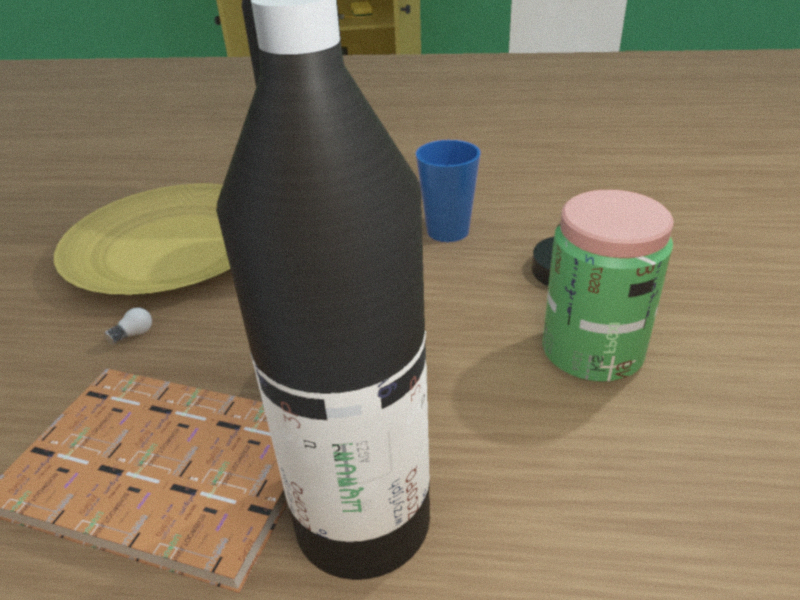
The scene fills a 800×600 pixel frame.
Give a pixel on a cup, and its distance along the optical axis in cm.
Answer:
[448,187], 63.3 cm

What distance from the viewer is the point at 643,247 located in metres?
0.427

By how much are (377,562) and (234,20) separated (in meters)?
1.989

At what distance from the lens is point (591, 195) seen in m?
0.476

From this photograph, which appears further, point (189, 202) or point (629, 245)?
point (189, 202)

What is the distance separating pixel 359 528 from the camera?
1.144 feet

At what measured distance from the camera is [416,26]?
7.145 ft

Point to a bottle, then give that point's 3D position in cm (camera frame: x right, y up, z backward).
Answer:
[331, 297], at (-2.7, 0.1, -25.6)

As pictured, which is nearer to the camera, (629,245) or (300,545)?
(300,545)

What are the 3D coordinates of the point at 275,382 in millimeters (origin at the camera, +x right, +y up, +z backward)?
(-57, -38, -295)

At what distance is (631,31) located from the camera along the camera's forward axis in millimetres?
2707

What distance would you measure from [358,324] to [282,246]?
0.048 meters

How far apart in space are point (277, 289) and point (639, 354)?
333 mm

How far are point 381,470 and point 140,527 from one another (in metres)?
0.176

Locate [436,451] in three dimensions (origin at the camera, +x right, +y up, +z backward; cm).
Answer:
(2.6, -10.8, -45.5)

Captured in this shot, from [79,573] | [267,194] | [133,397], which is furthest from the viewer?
[133,397]

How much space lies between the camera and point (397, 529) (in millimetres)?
362

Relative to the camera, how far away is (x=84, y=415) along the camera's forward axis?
18.75 inches

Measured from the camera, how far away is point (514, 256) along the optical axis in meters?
0.652
